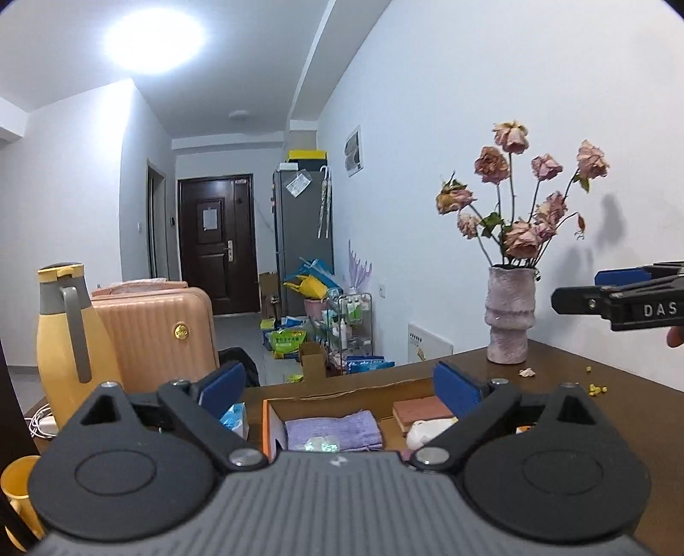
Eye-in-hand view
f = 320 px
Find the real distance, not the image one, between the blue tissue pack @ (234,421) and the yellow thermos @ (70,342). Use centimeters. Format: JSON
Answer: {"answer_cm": 27.0}
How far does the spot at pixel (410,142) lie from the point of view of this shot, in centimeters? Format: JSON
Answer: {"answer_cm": 153.0}
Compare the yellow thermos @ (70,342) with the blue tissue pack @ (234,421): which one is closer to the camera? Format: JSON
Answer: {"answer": "yellow thermos"}
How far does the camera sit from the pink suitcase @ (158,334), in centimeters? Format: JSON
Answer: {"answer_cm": 47.7}
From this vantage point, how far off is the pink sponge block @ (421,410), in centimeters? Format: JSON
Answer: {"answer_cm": 49.1}
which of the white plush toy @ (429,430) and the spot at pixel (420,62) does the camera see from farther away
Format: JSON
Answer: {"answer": "spot at pixel (420,62)"}
